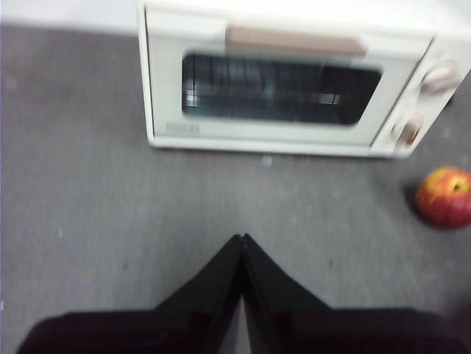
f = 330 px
For the fingers to line up with the apple, the hand should shift 9 in right.
Measured along the approach axis, the fingertips are short of the apple by 10 in.
